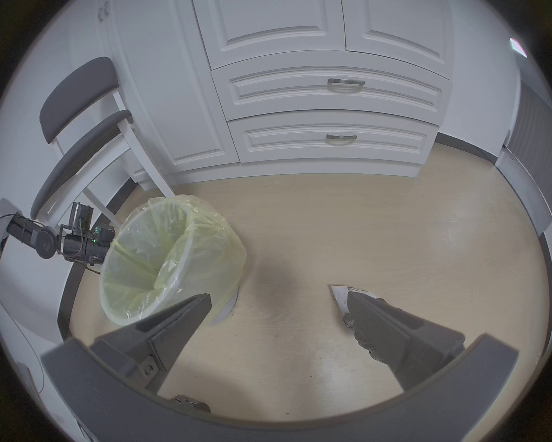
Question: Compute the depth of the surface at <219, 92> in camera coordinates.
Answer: approx. 374 millimeters

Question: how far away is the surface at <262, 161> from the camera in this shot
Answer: approx. 594 millimeters

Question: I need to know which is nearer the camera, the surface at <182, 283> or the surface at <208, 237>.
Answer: the surface at <182, 283>

